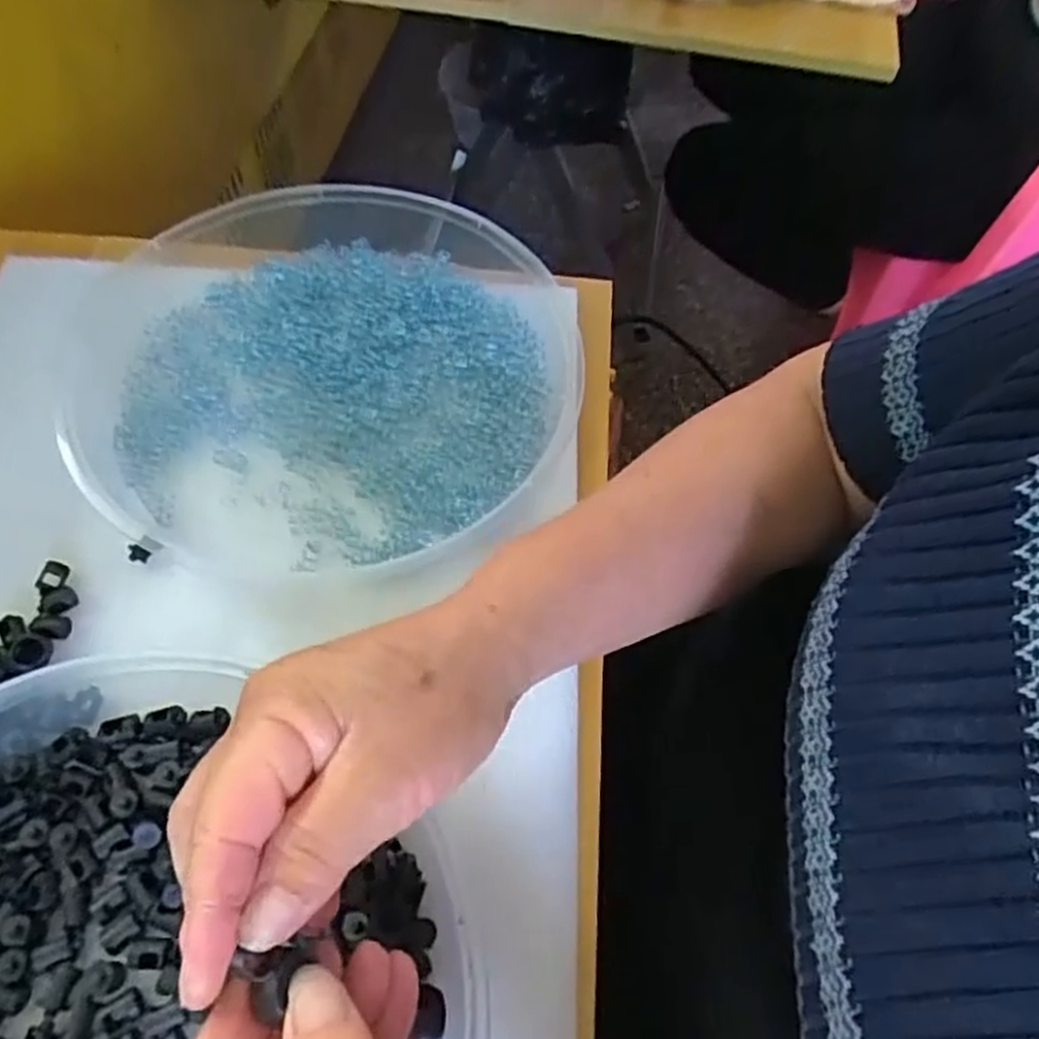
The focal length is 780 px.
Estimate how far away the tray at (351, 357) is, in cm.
39.0
